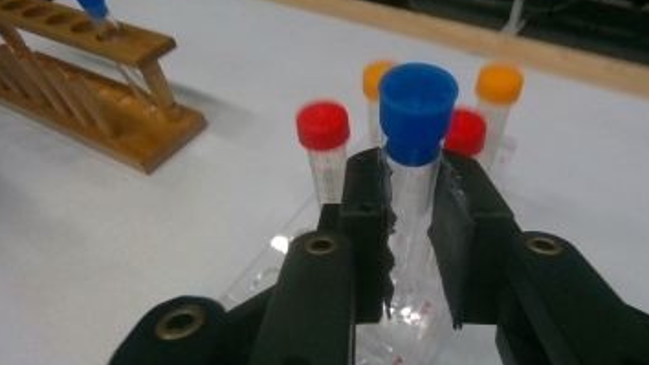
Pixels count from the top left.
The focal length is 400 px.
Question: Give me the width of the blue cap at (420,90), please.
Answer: 1.2 cm

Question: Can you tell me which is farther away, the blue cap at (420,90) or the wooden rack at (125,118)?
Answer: the wooden rack

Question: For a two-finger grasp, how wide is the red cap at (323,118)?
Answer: 1.9 cm

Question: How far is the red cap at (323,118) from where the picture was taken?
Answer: 15.6 cm

